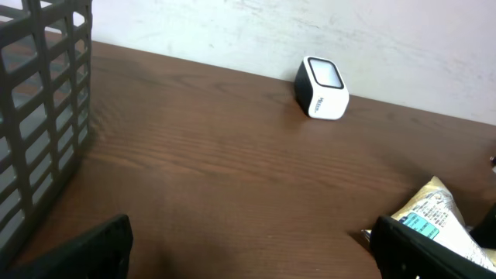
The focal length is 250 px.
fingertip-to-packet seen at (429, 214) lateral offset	223mm to the right
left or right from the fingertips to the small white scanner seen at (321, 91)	right
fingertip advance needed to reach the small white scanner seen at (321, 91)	404mm
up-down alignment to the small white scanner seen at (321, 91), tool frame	57mm down
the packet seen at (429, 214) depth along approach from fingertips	167mm
